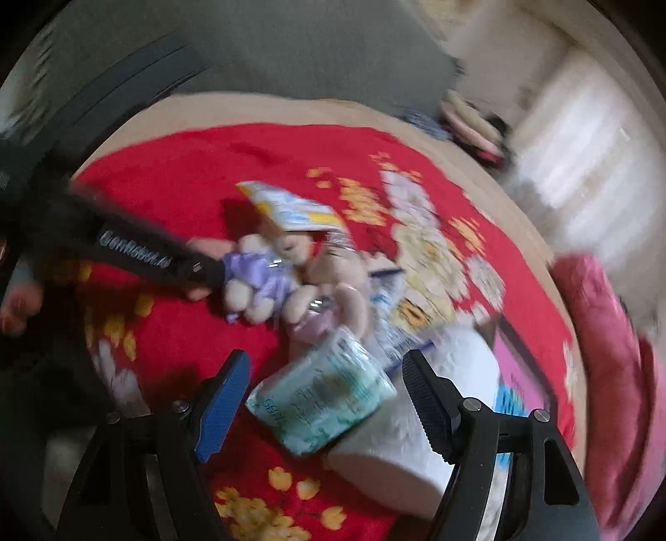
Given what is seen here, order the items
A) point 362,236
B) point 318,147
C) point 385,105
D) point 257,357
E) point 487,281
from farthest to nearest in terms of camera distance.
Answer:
point 385,105
point 487,281
point 318,147
point 362,236
point 257,357

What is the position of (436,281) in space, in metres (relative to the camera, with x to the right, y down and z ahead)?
(0.142, -0.005, 0.316)

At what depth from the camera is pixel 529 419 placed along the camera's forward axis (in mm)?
62

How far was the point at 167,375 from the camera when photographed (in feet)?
0.455

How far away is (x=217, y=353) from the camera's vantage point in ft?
0.517

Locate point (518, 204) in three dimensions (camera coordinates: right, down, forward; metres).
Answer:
(1.999, -0.844, 2.067)

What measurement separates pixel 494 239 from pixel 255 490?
0.656 meters

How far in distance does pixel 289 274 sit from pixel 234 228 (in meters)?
0.069

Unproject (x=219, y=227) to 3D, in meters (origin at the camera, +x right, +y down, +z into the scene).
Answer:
(-0.096, -0.051, 0.208)

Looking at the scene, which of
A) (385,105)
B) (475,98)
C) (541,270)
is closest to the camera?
(541,270)

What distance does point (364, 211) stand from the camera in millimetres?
327

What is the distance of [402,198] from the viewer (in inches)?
16.91

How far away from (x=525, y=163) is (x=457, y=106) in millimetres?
1159

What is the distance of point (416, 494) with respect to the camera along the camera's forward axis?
10.1 centimetres

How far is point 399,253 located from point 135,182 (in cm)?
31.3

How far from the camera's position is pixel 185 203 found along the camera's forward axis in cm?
20.6

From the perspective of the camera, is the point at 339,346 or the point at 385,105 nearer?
the point at 339,346

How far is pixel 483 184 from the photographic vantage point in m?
0.992

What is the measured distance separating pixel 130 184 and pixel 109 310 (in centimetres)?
13.0

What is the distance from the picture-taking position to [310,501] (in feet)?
0.411

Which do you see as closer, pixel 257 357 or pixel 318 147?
pixel 257 357

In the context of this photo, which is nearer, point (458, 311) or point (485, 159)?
point (458, 311)

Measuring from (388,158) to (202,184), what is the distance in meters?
0.419
